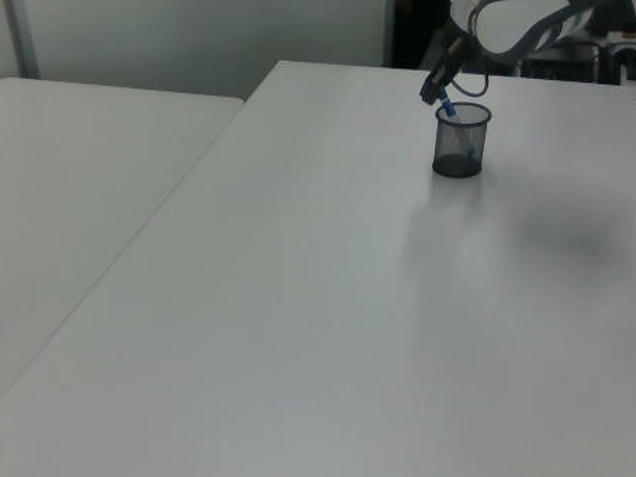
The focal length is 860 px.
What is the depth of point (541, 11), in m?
1.07
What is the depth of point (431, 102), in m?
1.43
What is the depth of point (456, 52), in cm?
130.8
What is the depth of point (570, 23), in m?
1.14
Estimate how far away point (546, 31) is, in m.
1.09
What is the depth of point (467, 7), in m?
1.24
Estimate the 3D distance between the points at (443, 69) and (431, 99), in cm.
8.5
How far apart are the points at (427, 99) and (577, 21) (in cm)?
30.5
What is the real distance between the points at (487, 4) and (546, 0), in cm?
8.3
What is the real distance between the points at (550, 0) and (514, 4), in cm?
4.9
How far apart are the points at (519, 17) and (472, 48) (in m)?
0.20
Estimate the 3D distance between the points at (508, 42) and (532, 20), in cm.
4.2
